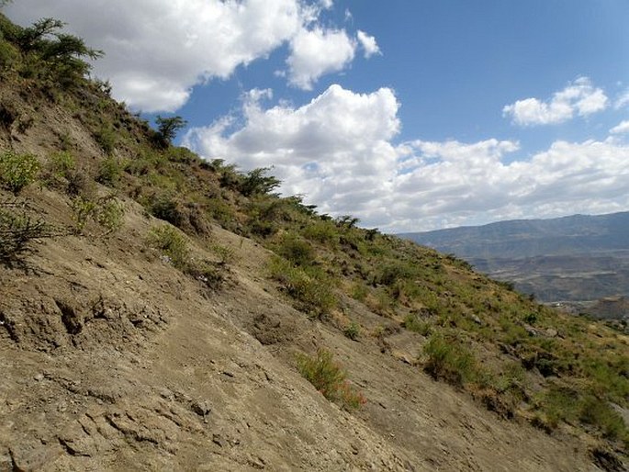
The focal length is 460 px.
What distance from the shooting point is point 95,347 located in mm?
5461

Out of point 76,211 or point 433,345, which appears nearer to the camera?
point 76,211

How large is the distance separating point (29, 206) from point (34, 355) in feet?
12.7

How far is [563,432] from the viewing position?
45.3 ft

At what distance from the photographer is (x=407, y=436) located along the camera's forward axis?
9.24m

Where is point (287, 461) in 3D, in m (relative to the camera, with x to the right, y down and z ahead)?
(-0.32, 2.74, 5.54)

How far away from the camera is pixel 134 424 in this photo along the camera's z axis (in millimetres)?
4574

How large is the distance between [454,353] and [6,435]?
42.7 feet

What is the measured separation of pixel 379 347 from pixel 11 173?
32.7 ft

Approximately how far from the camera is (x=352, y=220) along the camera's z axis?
35.8 m

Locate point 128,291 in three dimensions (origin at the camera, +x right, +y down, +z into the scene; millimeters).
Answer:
(-2814, 839, 6895)

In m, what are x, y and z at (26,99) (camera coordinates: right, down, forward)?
(-9.69, -4.58, 15.35)

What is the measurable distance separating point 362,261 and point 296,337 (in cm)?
1608

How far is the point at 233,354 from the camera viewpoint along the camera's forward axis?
7.27 metres

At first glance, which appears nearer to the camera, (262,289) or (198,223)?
(262,289)

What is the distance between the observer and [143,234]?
1015cm

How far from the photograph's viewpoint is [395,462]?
7504 mm

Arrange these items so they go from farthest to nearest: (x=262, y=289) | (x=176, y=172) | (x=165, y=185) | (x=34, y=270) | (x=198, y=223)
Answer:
(x=176, y=172) > (x=165, y=185) > (x=198, y=223) > (x=262, y=289) > (x=34, y=270)

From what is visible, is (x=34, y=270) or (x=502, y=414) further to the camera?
(x=502, y=414)

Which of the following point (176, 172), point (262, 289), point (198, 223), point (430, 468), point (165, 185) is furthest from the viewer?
point (176, 172)

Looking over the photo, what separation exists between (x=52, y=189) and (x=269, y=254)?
812 centimetres

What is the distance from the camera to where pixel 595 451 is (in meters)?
13.3

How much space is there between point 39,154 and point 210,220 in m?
7.24
